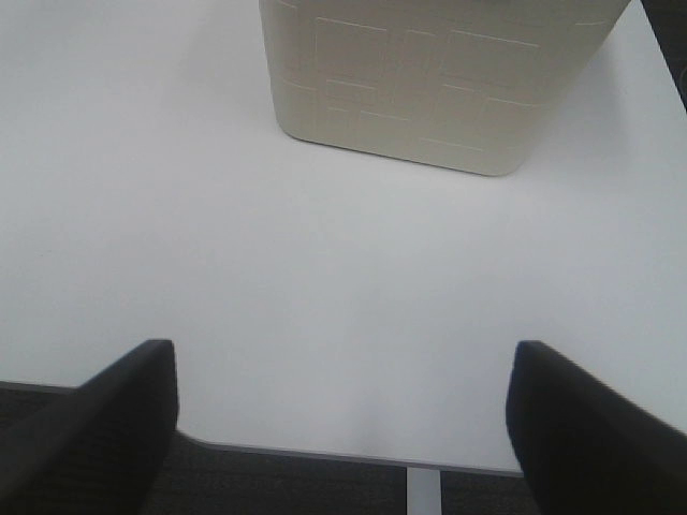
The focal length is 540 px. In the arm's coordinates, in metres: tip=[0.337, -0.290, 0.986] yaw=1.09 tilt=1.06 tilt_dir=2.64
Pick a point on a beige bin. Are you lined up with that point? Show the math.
Beige bin: pixel (429, 86)
Going straight down, the gripper lands: below the image
Error right in the image ≈ 0.057 m
Error up in the image ≈ 0.218 m
Image right, in the arm's axes = (cos(yaw), sin(yaw)) = (cos(1.09), sin(1.09)) = (0.462, 0.887)
Image up, in the arm's axes = (-sin(yaw), cos(yaw)) = (-0.887, 0.462)
Move = error right * image right + error up * image up = 0.057 * (0.462, 0.887) + 0.218 * (-0.887, 0.462) = (-0.167, 0.151) m
Goal = tip + move = (0.337, -0.290) + (-0.167, 0.151) = (0.170, -0.139) m
Length of the move = sqrt((-0.167)^2 + 0.151^2) = 0.225 m
Lined up (within 0.02 m)? 0.225 >= 0.02, so no
